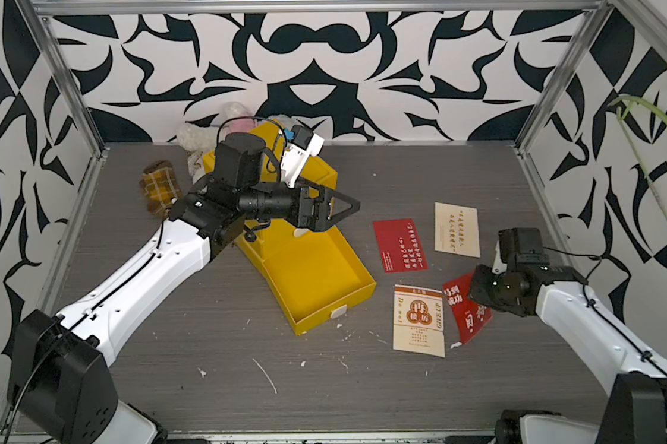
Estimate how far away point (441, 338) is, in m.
0.893
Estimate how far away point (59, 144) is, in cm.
109.2
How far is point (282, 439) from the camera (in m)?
0.785
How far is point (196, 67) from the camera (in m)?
1.091
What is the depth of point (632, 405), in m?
0.422
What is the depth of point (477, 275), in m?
0.812
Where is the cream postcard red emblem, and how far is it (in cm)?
(418, 326), 90.4 cm
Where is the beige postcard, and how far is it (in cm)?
(456, 234), 105.1 cm
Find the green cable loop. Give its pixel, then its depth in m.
(620, 102), 0.910 m
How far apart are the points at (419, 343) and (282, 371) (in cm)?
27.4
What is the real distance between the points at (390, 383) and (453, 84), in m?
0.731
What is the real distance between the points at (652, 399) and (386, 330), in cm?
50.9
